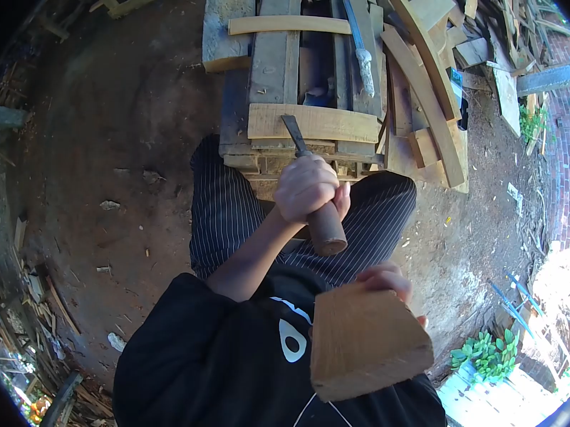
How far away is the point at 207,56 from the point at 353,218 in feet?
1.60

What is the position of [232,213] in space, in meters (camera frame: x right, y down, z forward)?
(-0.113, -0.001, 0.459)

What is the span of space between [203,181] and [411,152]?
0.49 m

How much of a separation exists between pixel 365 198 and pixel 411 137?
0.630ft

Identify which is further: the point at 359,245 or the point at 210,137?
the point at 210,137

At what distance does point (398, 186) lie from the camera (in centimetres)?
49.2

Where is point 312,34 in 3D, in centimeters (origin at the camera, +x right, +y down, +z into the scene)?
(5.9, -43.4, 39.2)

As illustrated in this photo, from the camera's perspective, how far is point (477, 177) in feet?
3.85

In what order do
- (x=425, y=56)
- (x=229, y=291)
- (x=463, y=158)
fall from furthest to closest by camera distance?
(x=463, y=158), (x=425, y=56), (x=229, y=291)

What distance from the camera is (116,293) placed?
3.436 ft

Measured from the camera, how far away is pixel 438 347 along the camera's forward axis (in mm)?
1473

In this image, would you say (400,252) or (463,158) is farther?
(400,252)

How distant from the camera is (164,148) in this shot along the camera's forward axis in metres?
0.97

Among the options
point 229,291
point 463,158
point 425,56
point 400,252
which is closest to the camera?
point 229,291

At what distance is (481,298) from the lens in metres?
1.41

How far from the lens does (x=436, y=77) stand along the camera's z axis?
347 millimetres

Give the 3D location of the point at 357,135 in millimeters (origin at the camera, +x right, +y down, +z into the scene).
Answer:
(134, -147, 377)

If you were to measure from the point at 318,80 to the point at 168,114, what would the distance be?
90.9 centimetres

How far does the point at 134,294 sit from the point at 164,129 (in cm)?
99.1

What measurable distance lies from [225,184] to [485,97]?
2.26 meters

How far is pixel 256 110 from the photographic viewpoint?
13.85 inches

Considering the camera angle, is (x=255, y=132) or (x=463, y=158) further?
(x=463, y=158)

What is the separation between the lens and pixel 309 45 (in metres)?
0.40
